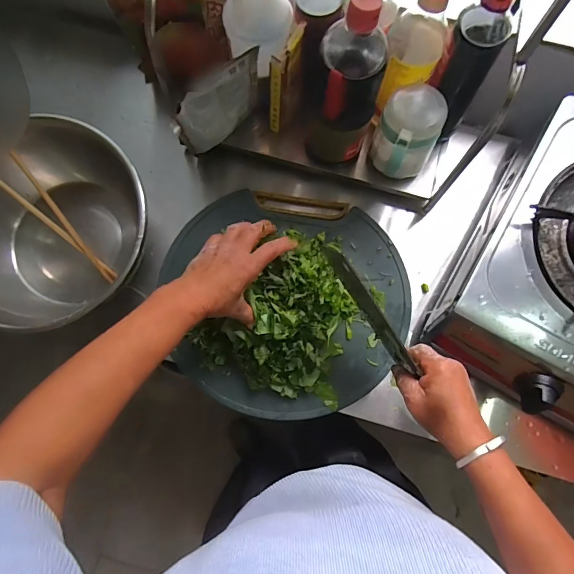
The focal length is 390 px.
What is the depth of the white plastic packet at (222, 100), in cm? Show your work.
Opposite edges: (258, 55), (179, 135)
Real size ≈ 15.1 cm
Apparent size = √((258 - 179)² + (135 - 55)²) = 112 px
Depth = focal length × real size / apparent size = 390 × 15.1 / 112 = 52.6 cm
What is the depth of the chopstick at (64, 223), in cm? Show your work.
Opposite edges: (10, 154), (114, 281)
Real size ≈ 22.9 cm
Apparent size = √((114 - 10)² + (281 - 154)²) = 164 px
Depth = focal length × real size / apparent size = 390 × 22.9 / 164 = 54.5 cm
